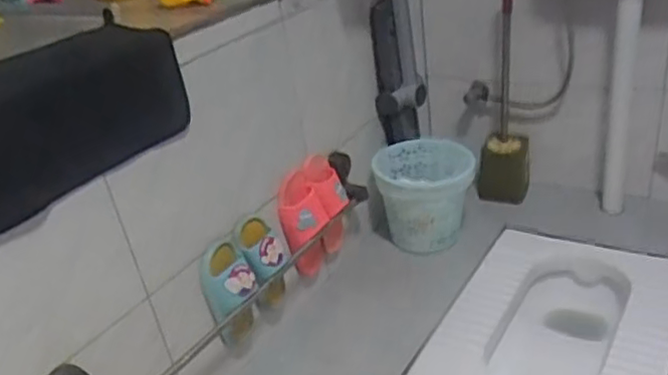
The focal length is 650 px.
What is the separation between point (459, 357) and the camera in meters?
1.222

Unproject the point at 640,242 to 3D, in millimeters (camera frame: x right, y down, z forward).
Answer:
(698, 124, 1433)

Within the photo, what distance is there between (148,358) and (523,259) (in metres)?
0.853

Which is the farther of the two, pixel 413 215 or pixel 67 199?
pixel 413 215

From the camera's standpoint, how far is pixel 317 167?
1301mm

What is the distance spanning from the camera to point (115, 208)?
0.942 metres

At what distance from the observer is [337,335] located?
49.69 inches

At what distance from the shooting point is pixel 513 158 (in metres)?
1.607

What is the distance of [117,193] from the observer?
94.1 centimetres

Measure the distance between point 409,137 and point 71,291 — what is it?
3.008 feet

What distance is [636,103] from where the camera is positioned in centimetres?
146.9

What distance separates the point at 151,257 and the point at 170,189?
110 millimetres

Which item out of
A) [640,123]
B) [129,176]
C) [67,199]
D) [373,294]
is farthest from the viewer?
[640,123]

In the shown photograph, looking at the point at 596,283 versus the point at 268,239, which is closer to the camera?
the point at 268,239

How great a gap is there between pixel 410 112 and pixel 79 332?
91.8 cm

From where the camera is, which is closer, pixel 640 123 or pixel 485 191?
pixel 640 123

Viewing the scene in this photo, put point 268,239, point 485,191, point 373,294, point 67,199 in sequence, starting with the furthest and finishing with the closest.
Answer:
point 485,191 → point 373,294 → point 268,239 → point 67,199

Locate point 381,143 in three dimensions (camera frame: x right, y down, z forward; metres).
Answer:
(0.115, -0.102, 1.563)

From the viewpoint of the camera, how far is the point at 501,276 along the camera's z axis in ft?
4.595

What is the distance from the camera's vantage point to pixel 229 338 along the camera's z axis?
1175 mm

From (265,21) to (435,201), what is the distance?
0.522 metres

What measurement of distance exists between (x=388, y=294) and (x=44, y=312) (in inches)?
27.57

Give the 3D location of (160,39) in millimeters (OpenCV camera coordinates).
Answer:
(-248, -211, 982)
